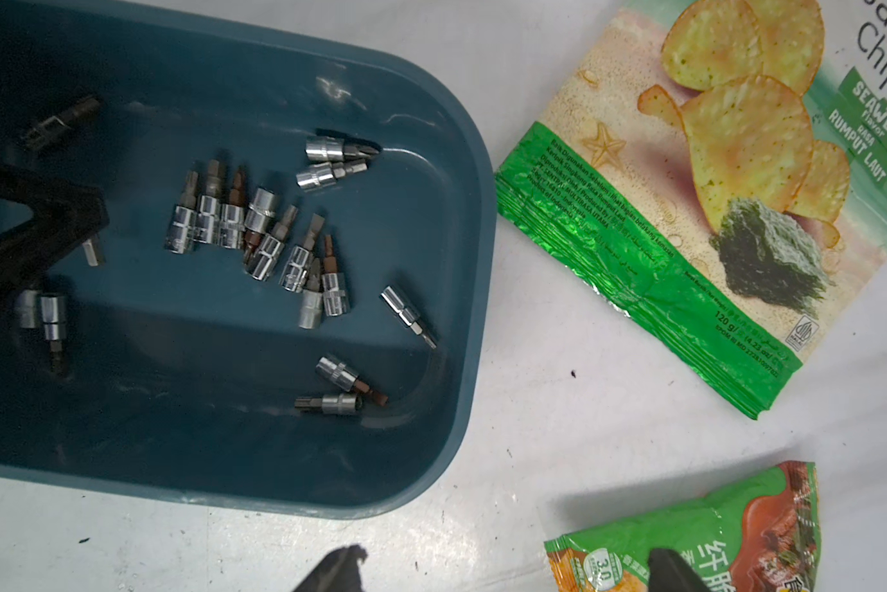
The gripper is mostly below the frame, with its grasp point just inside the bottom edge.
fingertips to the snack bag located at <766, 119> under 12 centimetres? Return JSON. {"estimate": false}
